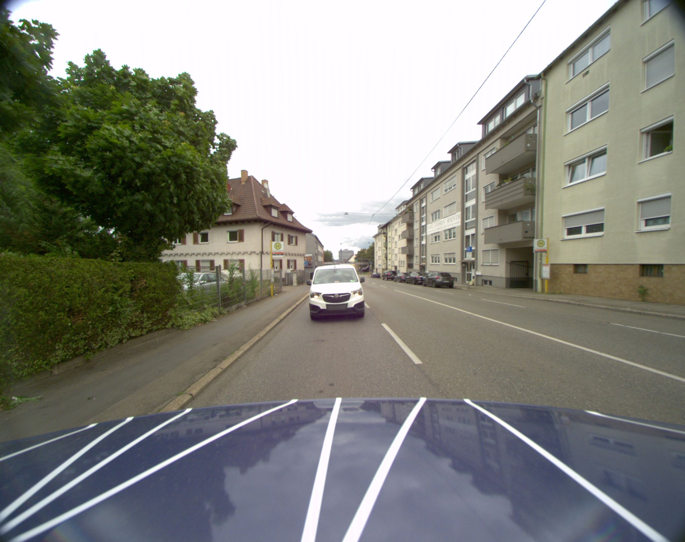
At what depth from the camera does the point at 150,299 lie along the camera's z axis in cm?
509

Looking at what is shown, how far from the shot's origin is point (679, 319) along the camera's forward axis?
799cm

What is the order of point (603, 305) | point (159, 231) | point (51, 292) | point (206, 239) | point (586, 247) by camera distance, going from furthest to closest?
point (206, 239) → point (586, 247) → point (603, 305) → point (159, 231) → point (51, 292)

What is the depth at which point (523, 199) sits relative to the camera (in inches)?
654

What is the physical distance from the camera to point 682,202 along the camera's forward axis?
31.0 ft

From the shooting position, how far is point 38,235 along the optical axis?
6.04 metres

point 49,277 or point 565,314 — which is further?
point 565,314

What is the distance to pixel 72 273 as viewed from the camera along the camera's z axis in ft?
12.2

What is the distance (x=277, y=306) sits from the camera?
11.7 meters

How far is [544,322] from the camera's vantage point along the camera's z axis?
771cm

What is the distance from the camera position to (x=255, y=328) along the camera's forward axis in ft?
23.8

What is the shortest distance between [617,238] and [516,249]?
24.5ft

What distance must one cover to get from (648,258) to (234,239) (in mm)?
29285

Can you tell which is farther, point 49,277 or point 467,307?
point 467,307

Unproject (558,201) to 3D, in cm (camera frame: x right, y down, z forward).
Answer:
(1244, -396, 1460)

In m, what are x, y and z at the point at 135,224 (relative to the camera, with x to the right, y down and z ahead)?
(-4.01, -0.91, 4.78)

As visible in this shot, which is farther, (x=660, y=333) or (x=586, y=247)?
(x=586, y=247)

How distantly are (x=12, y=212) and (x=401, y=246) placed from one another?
47.7 m

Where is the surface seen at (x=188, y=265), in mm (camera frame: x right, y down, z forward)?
(-16675, -611, 26799)

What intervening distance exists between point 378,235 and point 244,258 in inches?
2191

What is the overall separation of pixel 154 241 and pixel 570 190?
18909 mm

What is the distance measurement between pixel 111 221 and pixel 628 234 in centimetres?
1805

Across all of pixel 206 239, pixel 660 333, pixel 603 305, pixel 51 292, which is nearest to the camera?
pixel 51 292
